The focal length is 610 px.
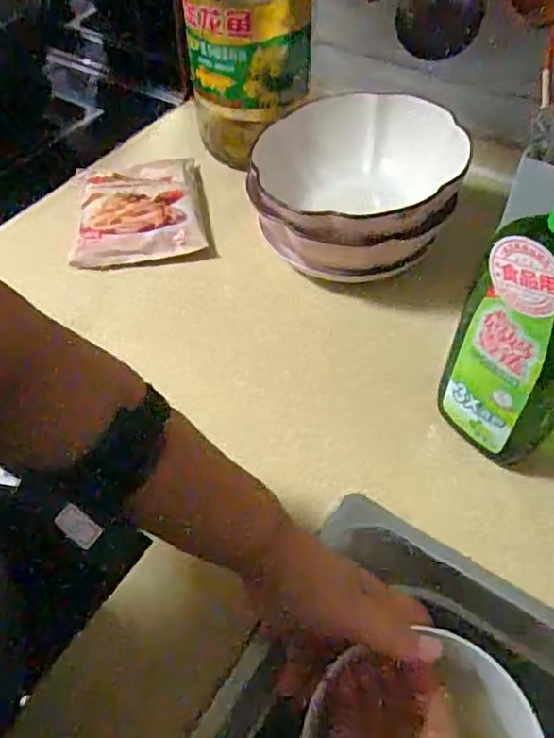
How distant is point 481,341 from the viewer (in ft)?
1.492

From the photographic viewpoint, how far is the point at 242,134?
0.762 metres

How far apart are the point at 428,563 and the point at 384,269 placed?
0.937ft

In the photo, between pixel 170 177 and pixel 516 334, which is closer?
pixel 516 334

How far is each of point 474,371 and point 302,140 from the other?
333 mm

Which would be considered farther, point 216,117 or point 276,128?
point 216,117

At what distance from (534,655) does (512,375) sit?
0.660 ft

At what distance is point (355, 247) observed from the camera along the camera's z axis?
601 mm

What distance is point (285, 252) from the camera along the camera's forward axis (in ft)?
2.048

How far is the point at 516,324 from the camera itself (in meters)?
0.417

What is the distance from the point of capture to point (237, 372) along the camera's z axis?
65.8 cm

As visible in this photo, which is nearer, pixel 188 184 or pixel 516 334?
pixel 516 334

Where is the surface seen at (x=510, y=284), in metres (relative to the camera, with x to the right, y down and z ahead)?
(0.153, -0.056, 0.400)

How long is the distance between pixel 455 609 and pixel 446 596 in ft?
0.033

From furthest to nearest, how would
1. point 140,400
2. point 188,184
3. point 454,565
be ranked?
point 188,184
point 454,565
point 140,400

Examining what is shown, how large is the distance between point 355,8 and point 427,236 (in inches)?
13.44

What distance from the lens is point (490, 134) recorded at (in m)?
0.768

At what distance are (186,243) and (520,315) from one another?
0.396 meters

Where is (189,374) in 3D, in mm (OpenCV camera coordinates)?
(-95, 3, 668)

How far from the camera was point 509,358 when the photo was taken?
44.0 centimetres

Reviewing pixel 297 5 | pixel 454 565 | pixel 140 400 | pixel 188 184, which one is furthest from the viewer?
pixel 188 184

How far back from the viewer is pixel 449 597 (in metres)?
0.482

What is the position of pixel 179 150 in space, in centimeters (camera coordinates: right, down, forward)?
(-13.1, -29.7, 80.5)
